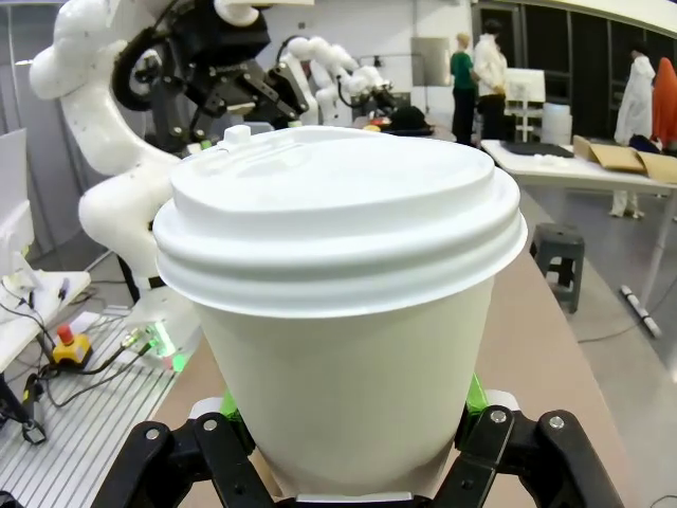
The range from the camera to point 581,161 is 1.41 m.
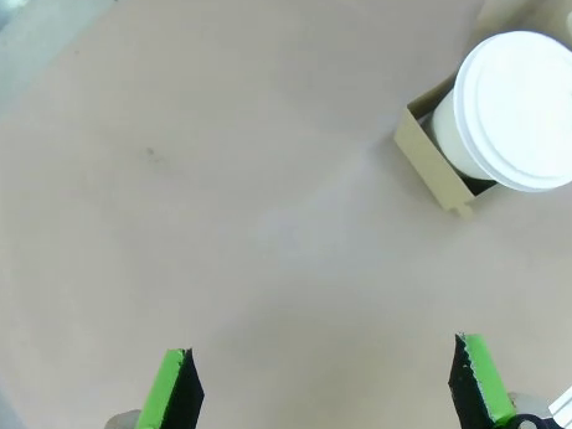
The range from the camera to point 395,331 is 0.38 m.
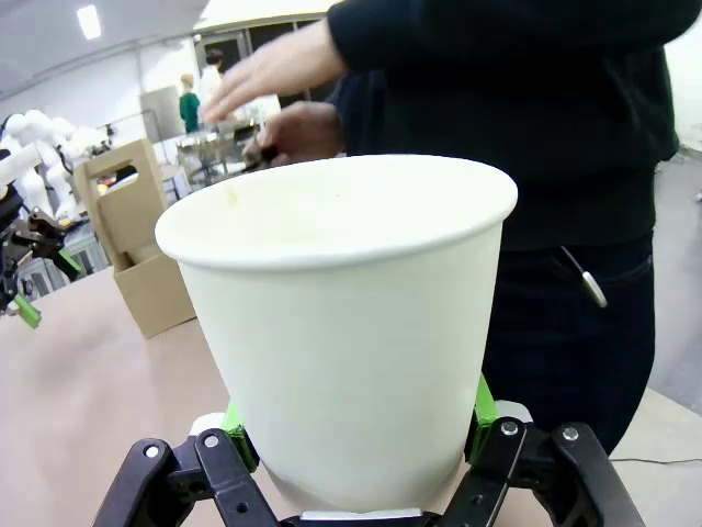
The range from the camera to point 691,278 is 1.68 m.
